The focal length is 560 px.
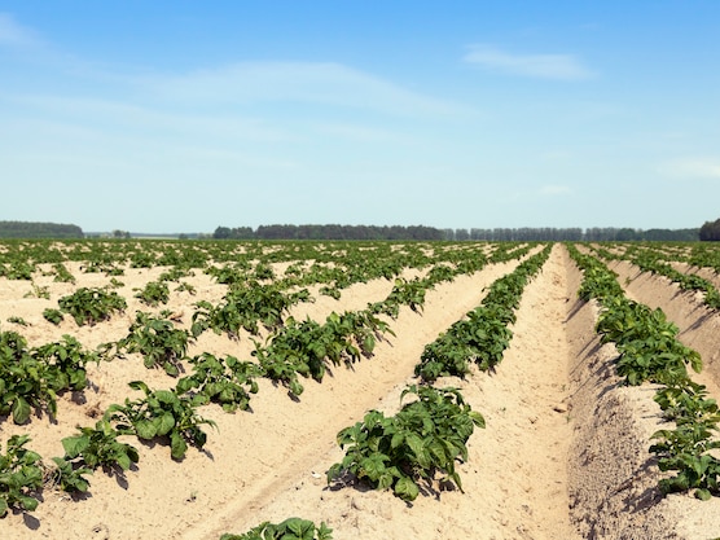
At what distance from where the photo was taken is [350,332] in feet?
40.7

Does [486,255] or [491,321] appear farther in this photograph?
[486,255]

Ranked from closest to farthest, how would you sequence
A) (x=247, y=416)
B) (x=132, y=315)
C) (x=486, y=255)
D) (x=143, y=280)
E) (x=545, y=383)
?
(x=247, y=416) → (x=545, y=383) → (x=132, y=315) → (x=143, y=280) → (x=486, y=255)

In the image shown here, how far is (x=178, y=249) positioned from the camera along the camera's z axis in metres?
50.0

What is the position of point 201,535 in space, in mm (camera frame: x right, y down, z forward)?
(-1693, 2835, 5988)

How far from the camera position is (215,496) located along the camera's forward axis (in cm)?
681

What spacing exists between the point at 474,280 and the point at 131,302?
60.4ft

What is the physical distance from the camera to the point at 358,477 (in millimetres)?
5800

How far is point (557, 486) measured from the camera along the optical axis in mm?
7429

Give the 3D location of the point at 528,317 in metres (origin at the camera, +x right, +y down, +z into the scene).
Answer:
(5.60, 1.59, 18.54)

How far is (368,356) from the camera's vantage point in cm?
1306

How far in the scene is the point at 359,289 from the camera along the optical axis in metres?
20.3

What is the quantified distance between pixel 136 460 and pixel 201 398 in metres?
1.34

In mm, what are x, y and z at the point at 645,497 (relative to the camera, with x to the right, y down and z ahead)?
(2996, 2393, 5865)

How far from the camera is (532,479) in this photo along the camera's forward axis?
297 inches

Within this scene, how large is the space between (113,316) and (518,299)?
12.9 m

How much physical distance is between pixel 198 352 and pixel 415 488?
6.75m

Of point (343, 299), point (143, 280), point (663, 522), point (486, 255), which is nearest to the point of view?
point (663, 522)

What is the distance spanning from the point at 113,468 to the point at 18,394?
1823mm

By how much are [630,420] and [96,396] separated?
305 inches

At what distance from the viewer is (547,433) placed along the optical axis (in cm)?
927

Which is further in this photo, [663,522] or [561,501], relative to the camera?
[561,501]

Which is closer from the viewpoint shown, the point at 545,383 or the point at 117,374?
the point at 117,374
